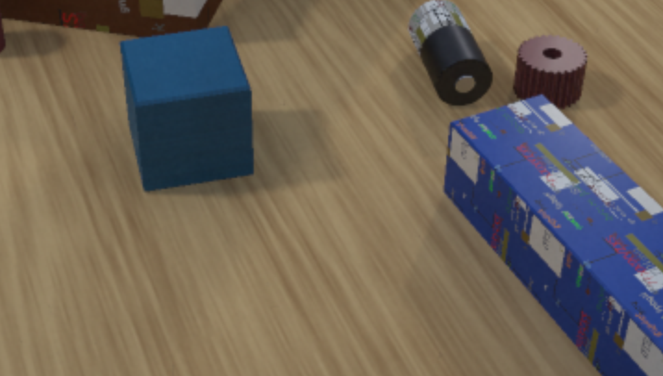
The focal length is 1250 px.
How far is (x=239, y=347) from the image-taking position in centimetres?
46.0

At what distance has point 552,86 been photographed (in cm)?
56.2

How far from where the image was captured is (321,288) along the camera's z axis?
1.587 feet

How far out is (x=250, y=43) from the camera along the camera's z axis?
609mm

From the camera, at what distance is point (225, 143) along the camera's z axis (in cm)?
51.7

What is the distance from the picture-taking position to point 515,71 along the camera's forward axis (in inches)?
22.67

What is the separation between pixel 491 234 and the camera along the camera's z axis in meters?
0.498

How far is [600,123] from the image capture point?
0.564 m
